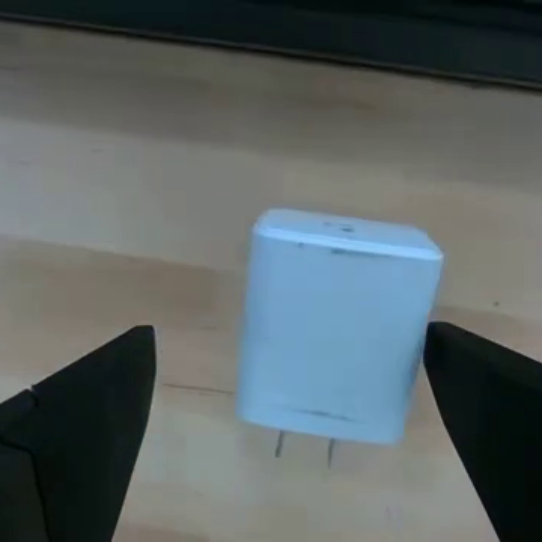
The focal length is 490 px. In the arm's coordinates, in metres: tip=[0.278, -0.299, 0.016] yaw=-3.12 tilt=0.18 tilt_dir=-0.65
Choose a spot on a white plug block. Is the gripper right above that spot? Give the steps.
White plug block: pixel (337, 325)
Spot straight below the gripper: (304, 350)
Offset right in the image ~ 0.006 m
Offset up in the image ~ 0.008 m
Image right, in the arm's axes = (cos(yaw), sin(yaw)) = (cos(-3.12), sin(-3.12)) = (-1.000, -0.022)
Image up, in the arm's axes = (-sin(yaw), cos(yaw)) = (0.022, -1.000)
Move = offset right * image right + offset up * image up = 0.006 * (-1.000, -0.022) + 0.008 * (0.022, -1.000) = (-0.006, -0.008) m
Target = tip + move = (0.278, -0.299) + (-0.006, -0.008) = (0.272, -0.307) m
Length of the move = sqrt((-0.006)**2 + (-0.008)**2) = 0.010 m
Lined up (within 0.02 m)? 0.010 < 0.02, so yes
